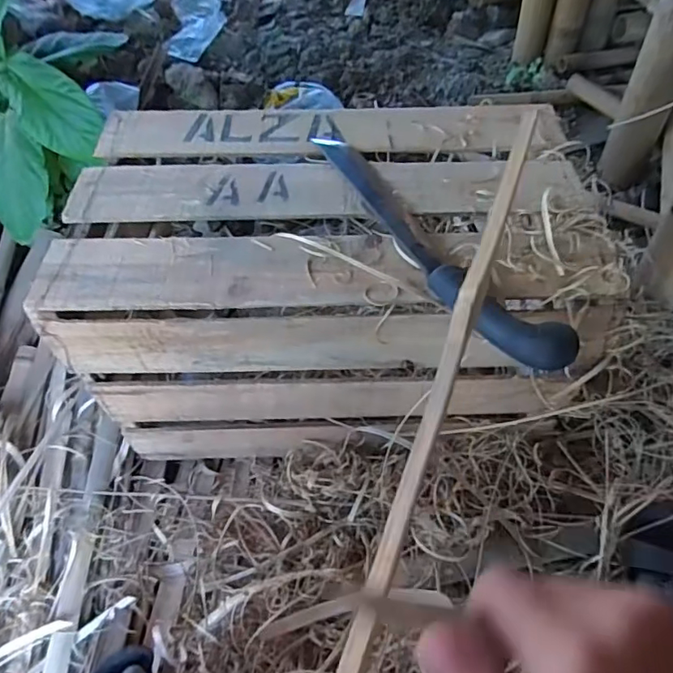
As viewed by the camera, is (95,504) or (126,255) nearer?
(126,255)

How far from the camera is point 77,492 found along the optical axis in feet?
2.496

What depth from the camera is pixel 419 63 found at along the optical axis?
4.745 feet

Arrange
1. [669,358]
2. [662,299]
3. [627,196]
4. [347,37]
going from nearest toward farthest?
[669,358] → [662,299] → [627,196] → [347,37]

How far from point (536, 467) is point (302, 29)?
4.799 feet

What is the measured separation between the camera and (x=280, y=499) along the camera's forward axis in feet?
2.313

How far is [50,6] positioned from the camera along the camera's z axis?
5.207 feet

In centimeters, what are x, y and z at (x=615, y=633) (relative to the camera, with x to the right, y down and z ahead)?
(9.6, 10.2, 18.0)

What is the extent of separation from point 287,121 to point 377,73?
0.886 meters

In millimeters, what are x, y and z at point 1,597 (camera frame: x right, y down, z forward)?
(-436, 340, 681)

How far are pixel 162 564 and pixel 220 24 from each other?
1501 mm

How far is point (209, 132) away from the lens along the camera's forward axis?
0.671 metres

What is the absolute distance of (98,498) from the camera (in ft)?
2.453

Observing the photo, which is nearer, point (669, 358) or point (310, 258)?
point (310, 258)

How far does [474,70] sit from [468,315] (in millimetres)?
1369

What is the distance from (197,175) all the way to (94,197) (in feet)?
0.390

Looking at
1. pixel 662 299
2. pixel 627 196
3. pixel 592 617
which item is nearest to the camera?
pixel 592 617

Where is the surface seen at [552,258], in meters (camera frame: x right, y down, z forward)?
(0.214, -0.078, 0.519)

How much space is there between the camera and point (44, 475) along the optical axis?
0.778 m

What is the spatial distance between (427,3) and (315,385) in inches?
57.26

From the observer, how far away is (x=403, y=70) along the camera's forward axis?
56.42 inches

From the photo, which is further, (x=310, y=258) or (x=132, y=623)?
(x=132, y=623)

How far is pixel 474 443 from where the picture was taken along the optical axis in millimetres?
680
